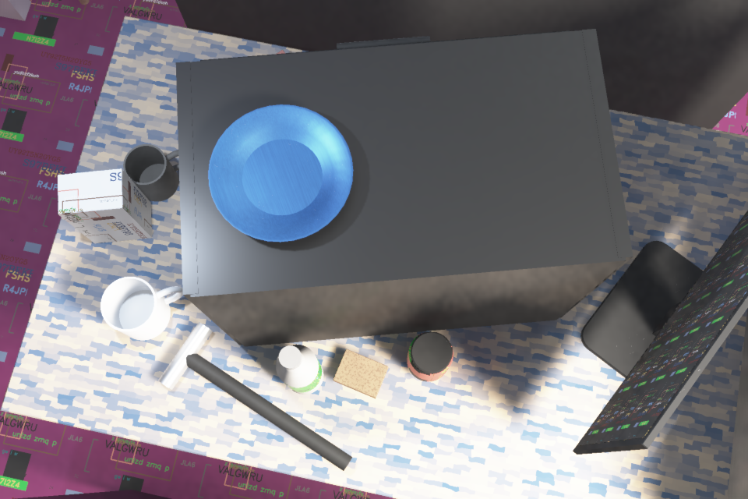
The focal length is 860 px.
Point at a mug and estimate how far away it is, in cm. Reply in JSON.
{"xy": [137, 307], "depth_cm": 139.6}
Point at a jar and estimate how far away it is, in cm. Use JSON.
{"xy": [429, 356], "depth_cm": 127.0}
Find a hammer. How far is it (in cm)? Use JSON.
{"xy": [246, 396], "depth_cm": 133.8}
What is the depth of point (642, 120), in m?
1.474
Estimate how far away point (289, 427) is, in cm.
132.6
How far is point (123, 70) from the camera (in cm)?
150.4
